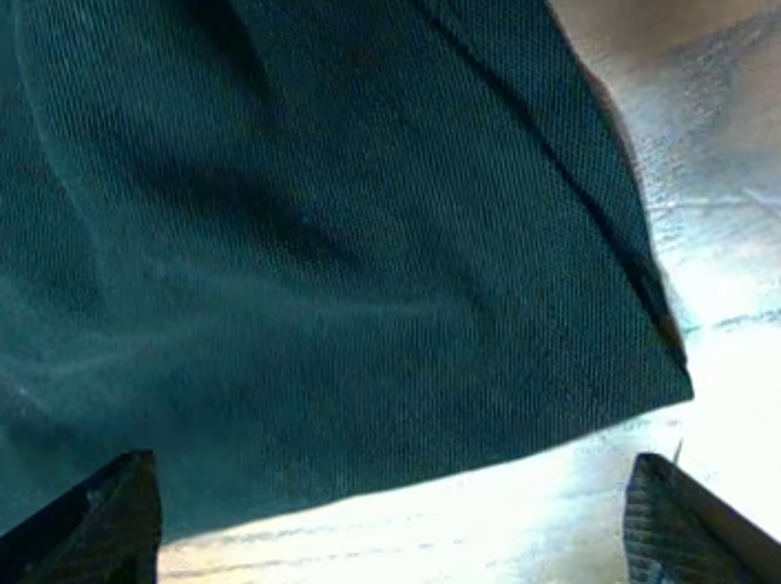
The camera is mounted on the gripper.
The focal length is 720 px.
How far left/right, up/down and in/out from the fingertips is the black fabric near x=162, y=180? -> left by 1.9 in, up by 0.9 in, forward by 2.6 in
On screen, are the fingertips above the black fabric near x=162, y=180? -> no
